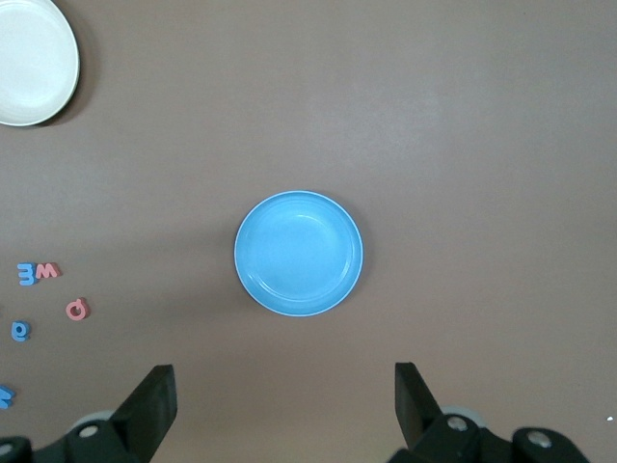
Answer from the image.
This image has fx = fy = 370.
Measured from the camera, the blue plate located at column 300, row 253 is 59.4 cm away.
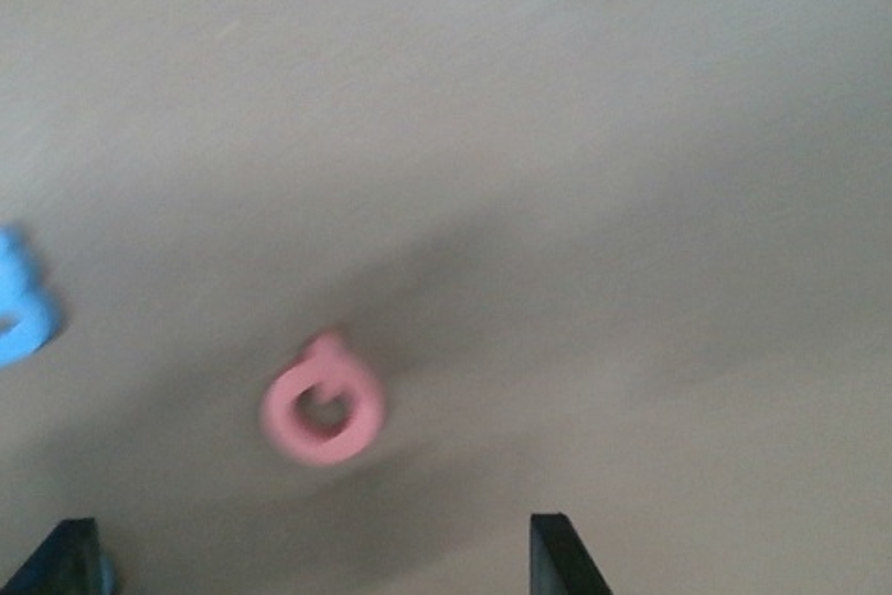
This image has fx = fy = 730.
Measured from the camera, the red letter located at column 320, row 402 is 21.6 cm away.
